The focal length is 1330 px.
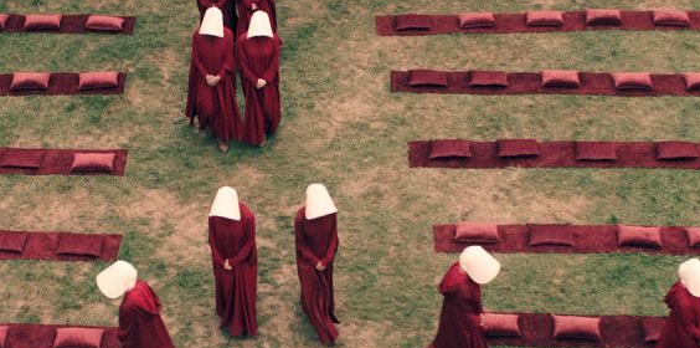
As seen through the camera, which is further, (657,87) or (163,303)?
(657,87)

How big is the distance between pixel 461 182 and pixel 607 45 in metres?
2.85

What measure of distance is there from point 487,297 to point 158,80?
457 cm

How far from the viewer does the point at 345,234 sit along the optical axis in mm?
12085

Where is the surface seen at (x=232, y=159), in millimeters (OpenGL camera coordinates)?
(-1147, 139, -12930)

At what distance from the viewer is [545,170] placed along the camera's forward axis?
12.8 m

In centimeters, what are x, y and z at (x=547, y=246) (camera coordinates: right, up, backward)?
(177, -65, -1196)

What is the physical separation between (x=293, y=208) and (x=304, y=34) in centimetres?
290

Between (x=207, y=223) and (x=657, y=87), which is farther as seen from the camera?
(x=657, y=87)

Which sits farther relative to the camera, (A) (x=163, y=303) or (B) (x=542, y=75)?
(B) (x=542, y=75)

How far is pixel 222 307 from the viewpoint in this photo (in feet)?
36.4

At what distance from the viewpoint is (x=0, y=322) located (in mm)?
11235

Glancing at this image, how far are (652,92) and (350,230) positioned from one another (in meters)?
3.73

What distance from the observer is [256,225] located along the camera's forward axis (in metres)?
12.1

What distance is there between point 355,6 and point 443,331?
5718 millimetres

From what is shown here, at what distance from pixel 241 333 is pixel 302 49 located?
4.27 m

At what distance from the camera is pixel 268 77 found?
12.7m

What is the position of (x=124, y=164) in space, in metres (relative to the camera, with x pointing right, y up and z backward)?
(-2.20, 0.09, -12.87)

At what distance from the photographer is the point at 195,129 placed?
1332 centimetres

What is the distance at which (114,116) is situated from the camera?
1348 cm

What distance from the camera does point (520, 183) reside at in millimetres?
12659
